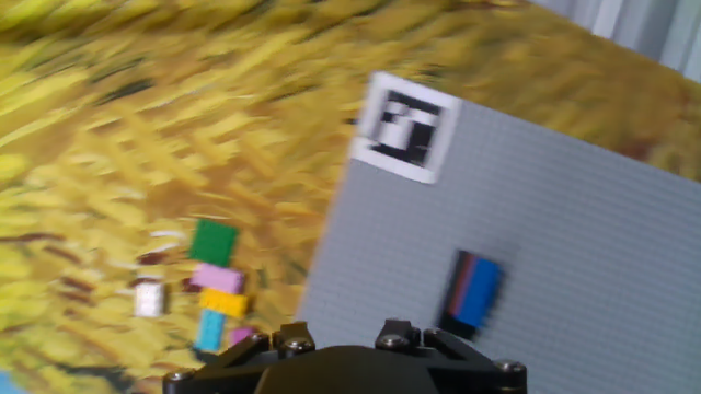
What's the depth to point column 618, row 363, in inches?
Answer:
15.3
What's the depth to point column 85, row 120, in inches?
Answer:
14.9
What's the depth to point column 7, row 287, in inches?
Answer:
15.0
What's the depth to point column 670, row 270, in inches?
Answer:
15.4
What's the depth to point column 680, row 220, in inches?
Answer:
15.4
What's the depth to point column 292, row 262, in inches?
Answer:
15.1
